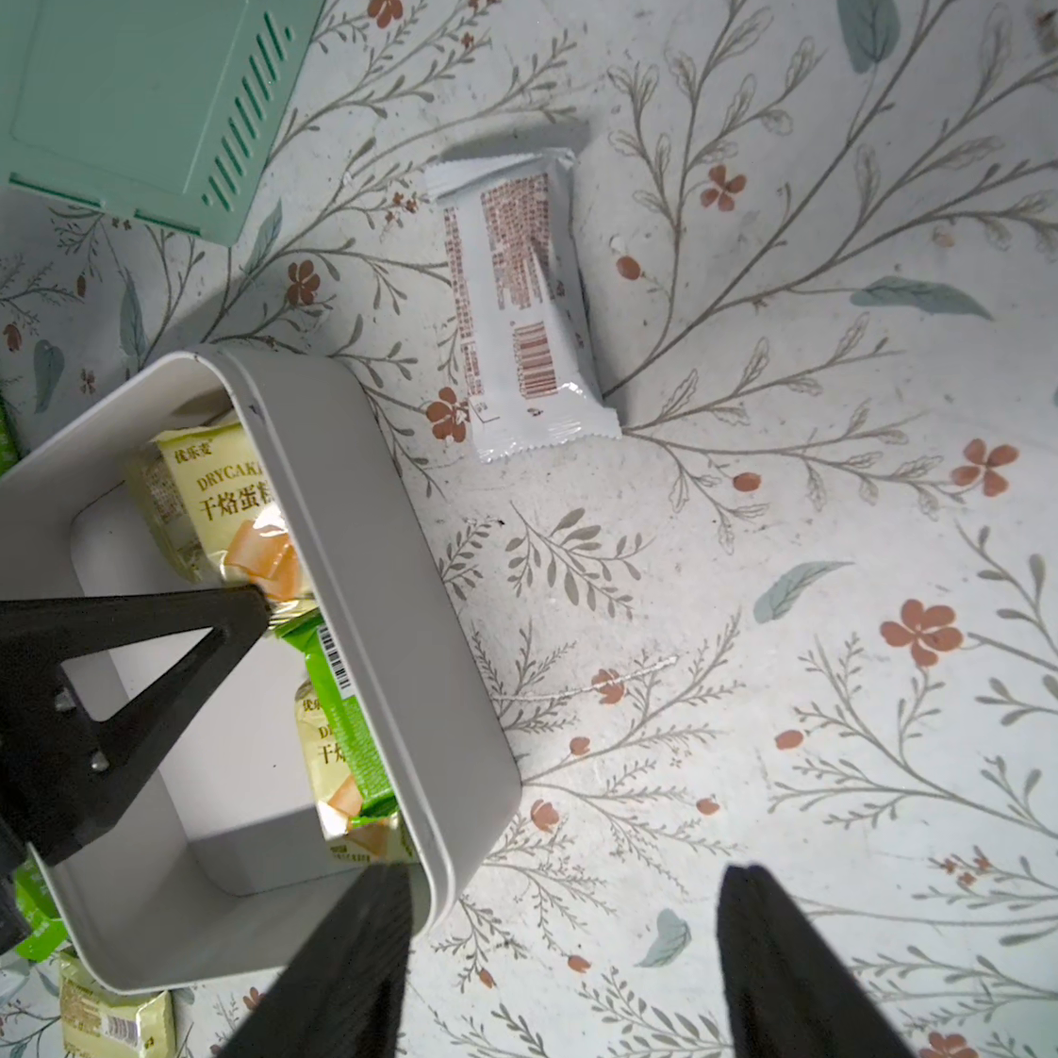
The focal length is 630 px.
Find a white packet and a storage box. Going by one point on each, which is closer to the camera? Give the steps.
White packet: at (506, 200), depth ≈ 19.2 cm
Storage box: at (198, 895), depth ≈ 29.6 cm
Depths: 19.2 < 29.6
Answer: white packet
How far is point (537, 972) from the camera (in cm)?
25.3
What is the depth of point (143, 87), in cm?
18.8
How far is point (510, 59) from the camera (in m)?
0.20
